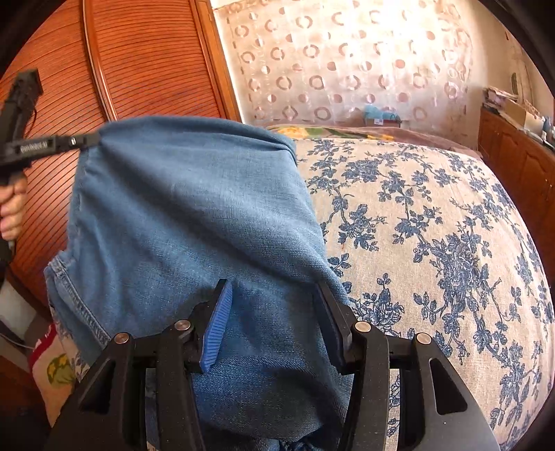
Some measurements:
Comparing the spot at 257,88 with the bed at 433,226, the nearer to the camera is the bed at 433,226.
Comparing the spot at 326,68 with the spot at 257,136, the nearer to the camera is the spot at 257,136.
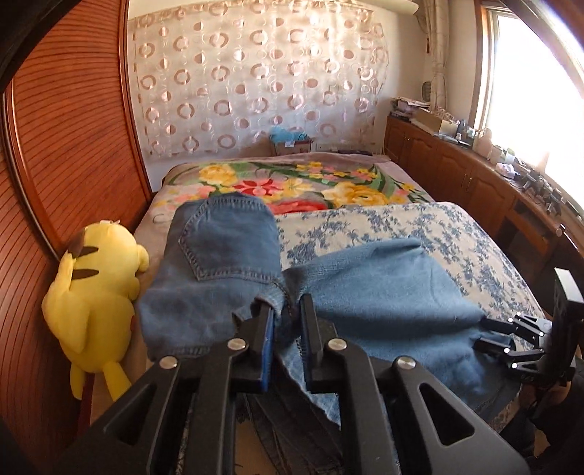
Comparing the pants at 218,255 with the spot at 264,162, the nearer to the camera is the pants at 218,255.
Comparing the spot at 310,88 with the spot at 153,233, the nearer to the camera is the spot at 153,233.
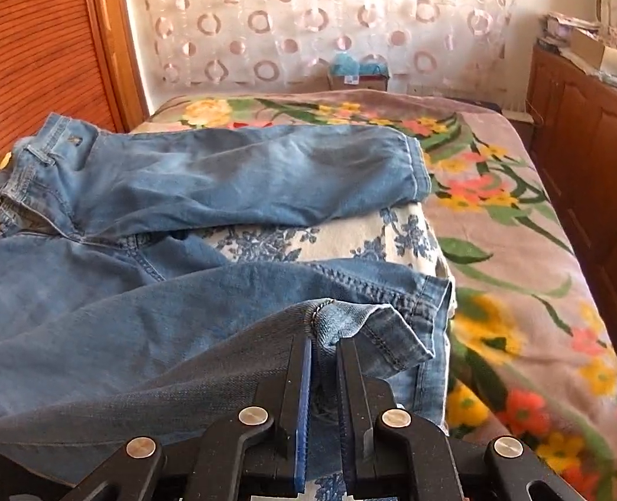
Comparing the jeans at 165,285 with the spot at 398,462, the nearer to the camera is the spot at 398,462.
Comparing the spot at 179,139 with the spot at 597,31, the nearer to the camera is the spot at 179,139.
